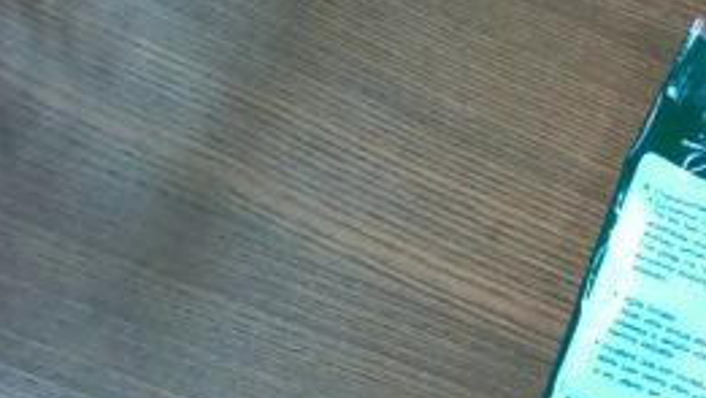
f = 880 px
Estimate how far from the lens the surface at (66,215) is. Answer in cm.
29.5 centimetres.
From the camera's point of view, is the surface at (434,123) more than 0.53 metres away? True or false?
False.
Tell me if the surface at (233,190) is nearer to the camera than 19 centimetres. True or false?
False.
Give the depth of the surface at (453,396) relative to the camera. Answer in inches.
10.7 inches.
